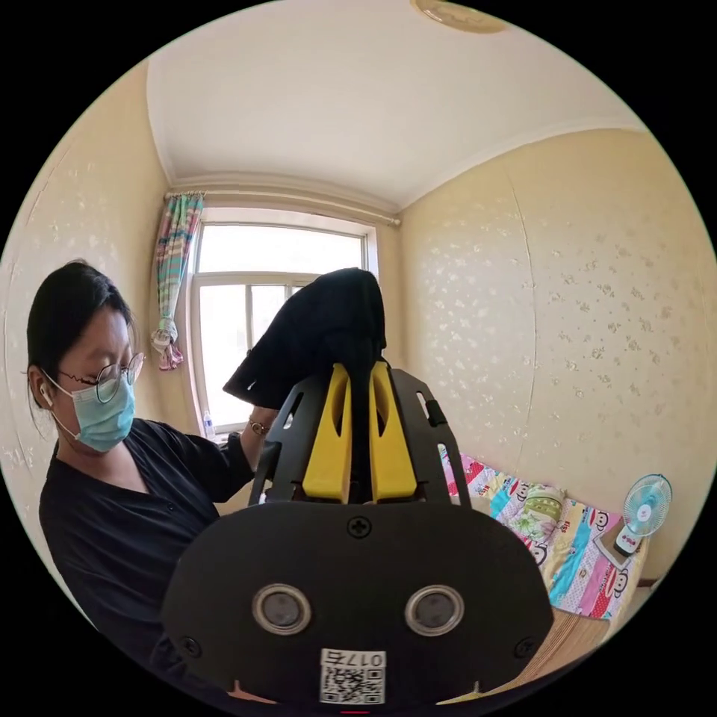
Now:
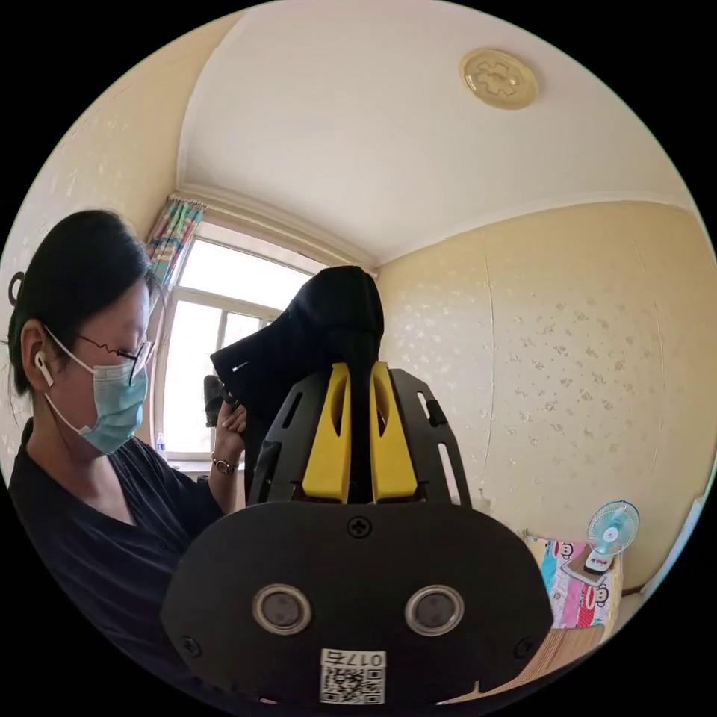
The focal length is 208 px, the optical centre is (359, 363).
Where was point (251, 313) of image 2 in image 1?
[275, 281]
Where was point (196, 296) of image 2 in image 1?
[216, 278]
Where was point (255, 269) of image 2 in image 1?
[271, 239]
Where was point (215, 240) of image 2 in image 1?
[224, 221]
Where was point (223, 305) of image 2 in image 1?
[245, 280]
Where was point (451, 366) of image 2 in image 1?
[488, 309]
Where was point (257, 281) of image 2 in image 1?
[275, 249]
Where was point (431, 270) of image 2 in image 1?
[455, 207]
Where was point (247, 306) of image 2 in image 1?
[270, 276]
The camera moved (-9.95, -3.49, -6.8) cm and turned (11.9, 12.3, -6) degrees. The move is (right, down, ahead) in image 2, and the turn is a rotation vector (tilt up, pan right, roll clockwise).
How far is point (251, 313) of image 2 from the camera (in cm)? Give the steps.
Same point in image 1: (275, 281)
Lens distortion: too large to triangulate
Depth ≈ 188.1 cm
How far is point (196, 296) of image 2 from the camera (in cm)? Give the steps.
Same point in image 1: (216, 278)
Lens distortion: too large to triangulate
Depth ≈ 152.9 cm
